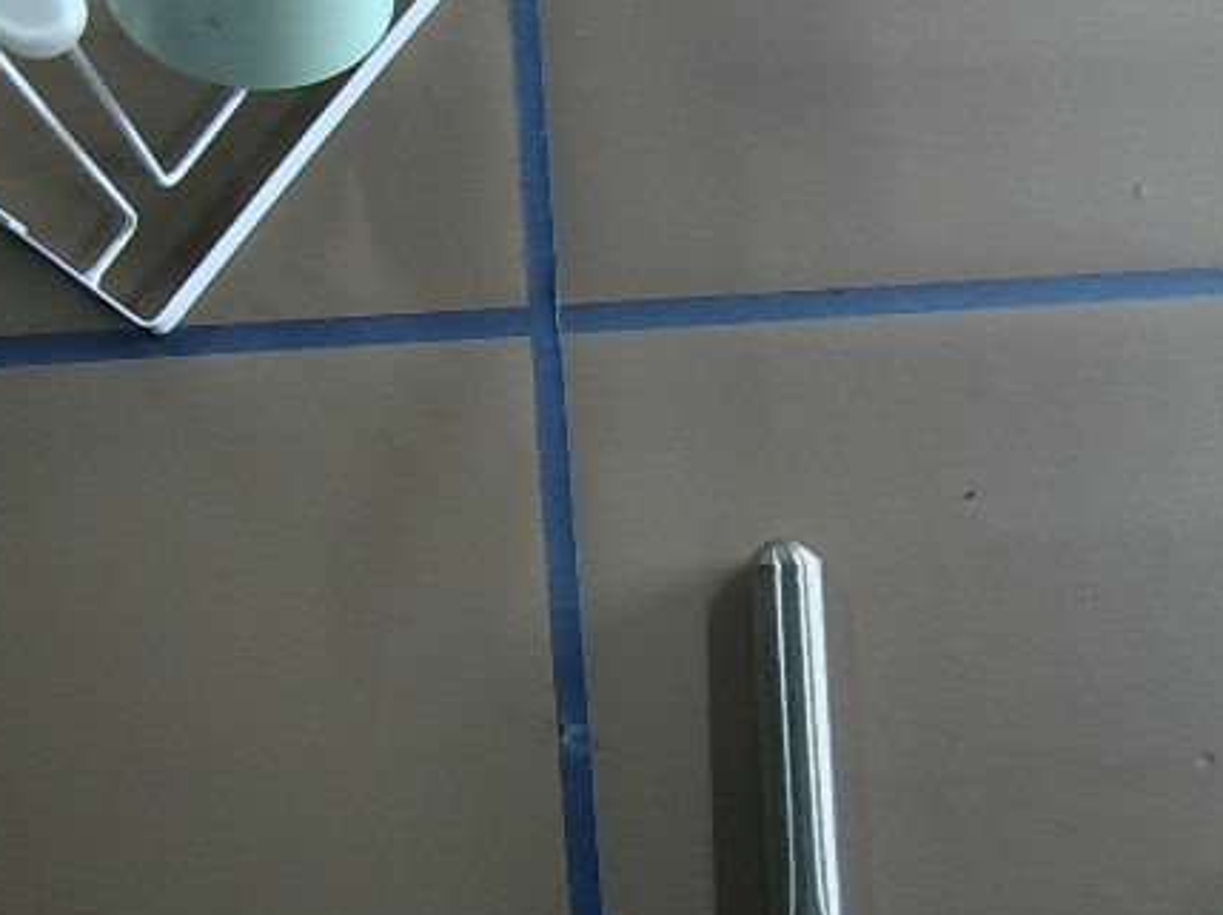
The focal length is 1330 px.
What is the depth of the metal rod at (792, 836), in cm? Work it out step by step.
Real size ≈ 2.2 cm
Edges: (765, 838), (836, 835)
Apparent size = √((836 - 765)² + (838 - 835)²) = 71 px
Depth = focal length · real size / apparent size = 1330 · 2.2 / 71 = 41.2 cm
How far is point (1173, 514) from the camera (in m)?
0.439
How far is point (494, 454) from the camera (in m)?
0.426
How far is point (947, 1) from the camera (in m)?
0.454
